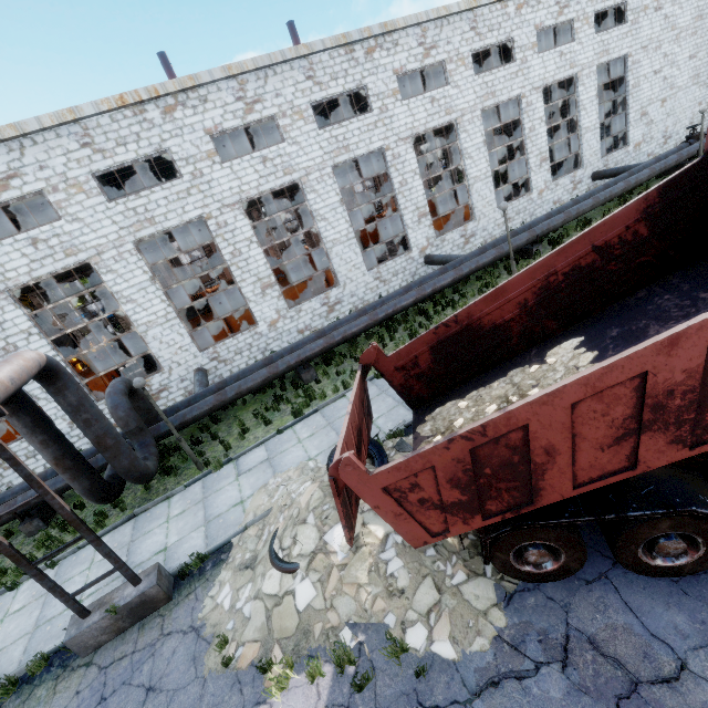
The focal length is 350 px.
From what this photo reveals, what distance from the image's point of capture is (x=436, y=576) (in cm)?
561

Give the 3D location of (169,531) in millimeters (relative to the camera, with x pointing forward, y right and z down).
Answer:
(9094, -4732, 4561)

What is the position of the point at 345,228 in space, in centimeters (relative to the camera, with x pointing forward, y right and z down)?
(1717, -40, -609)

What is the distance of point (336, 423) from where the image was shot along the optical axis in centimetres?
1070

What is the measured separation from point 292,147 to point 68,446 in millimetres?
13699

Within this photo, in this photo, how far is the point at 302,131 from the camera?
15273 mm

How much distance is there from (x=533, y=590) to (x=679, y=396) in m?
3.66

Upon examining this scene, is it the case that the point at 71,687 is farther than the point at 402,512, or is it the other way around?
the point at 71,687

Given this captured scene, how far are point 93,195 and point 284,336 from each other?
905cm

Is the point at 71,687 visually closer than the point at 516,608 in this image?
No

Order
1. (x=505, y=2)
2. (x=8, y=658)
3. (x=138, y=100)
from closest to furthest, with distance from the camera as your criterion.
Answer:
(x=8, y=658) → (x=138, y=100) → (x=505, y=2)

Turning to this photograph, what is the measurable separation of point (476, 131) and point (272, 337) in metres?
15.2

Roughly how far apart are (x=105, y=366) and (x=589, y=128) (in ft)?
102

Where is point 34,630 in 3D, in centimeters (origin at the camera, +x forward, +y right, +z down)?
(784, -706, 611)

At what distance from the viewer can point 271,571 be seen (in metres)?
6.39

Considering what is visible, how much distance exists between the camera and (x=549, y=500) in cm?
416

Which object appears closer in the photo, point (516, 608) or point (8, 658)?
point (516, 608)

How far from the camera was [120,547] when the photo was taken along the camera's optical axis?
924cm

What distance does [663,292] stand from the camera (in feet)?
17.6

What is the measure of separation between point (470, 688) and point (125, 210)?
54.8 ft

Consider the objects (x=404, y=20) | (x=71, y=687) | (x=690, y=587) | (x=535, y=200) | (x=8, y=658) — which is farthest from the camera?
(x=535, y=200)

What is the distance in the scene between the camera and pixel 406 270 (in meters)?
19.2

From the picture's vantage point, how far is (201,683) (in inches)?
224
